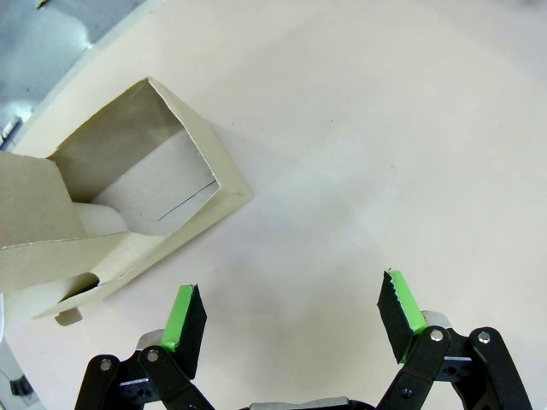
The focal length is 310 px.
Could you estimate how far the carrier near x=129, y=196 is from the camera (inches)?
10.4
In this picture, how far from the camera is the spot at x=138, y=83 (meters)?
0.166
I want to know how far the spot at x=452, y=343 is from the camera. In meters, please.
0.086
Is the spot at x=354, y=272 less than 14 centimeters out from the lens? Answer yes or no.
No.
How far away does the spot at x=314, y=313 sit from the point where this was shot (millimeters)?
235
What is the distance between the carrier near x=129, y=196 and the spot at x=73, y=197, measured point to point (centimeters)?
5.4
